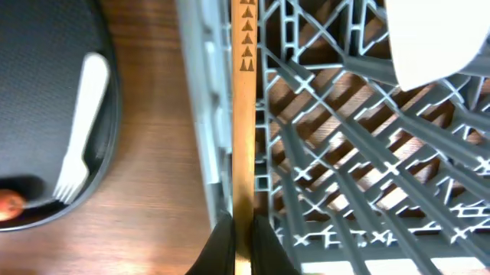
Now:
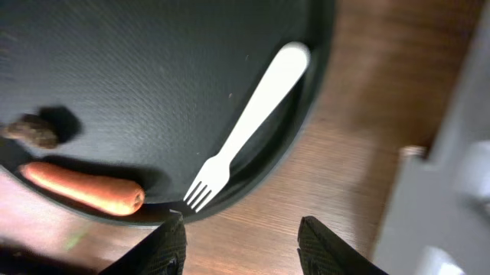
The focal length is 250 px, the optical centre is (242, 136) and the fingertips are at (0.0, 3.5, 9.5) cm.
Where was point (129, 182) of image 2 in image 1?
[2, 190]
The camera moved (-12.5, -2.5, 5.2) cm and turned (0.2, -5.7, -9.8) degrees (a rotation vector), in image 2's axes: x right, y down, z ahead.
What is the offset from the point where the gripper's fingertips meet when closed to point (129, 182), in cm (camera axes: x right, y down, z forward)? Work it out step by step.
Same point in image 1: (2, 190)
Lens distortion: small
Corrected for the turn = (2, 190) rotated by (-0.2, 5.7, 9.8) degrees = (41, 150)
Parallax in x = 41 - 129 = -88 px
Pixels from centre = 41 - 242 = -201 px
Depth = (focal length * move right - pixels from centre * move ahead) / parallax = (250 * (-12.5) - (-201) * 5.2) / (-88) = (-3125 - (-1045.2)) / (-88) = -2079.8 / (-88) = 23.6 cm
Right of the camera = (x - centre x) * depth / focal length = (129 - 242) * 23.6 / 250 = -10.7 cm
Down from the camera = (y - centre y) * depth / focal length = (182 - 136) * 23.6 / 250 = 4.3 cm
Offset = (right, down, depth) - fingertips = (-10.7, 4.3, 23.6) - (0.0, 3.5, 9.5) = (-10.7, 0.8, 14.1) cm
Would the fingertips close on that exact spot? no
